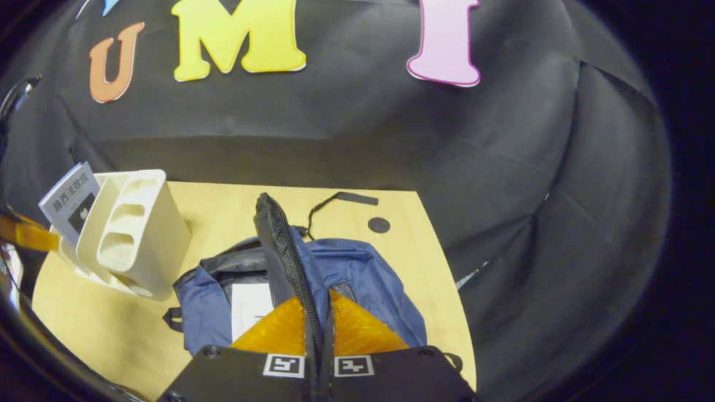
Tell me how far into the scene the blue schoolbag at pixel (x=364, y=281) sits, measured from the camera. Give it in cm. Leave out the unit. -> 39.2
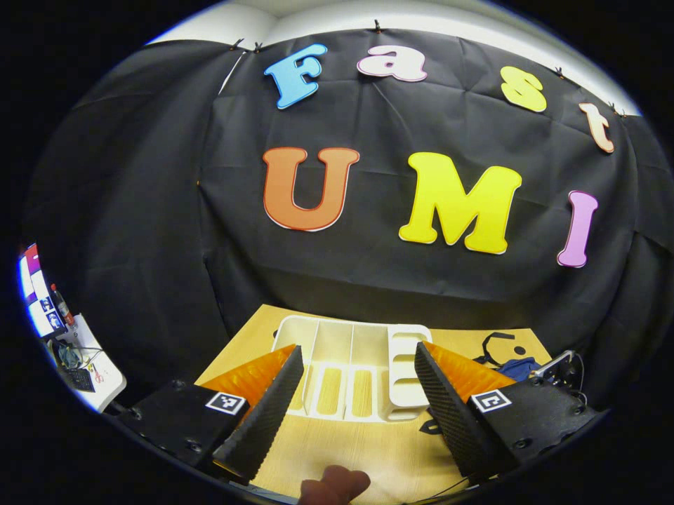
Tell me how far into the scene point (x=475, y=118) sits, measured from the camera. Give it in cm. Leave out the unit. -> 40.5
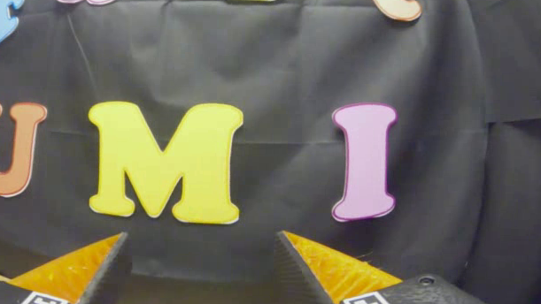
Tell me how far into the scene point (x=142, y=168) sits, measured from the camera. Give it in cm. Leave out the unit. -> 59.9
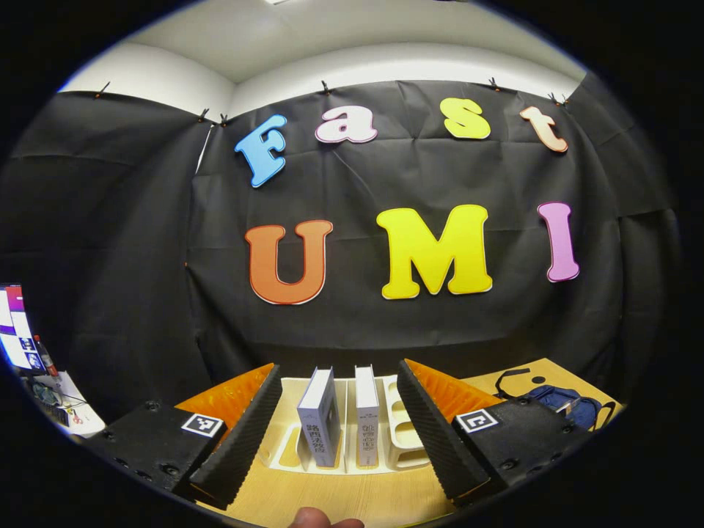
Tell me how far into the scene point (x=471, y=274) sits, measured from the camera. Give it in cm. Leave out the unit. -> 58.9
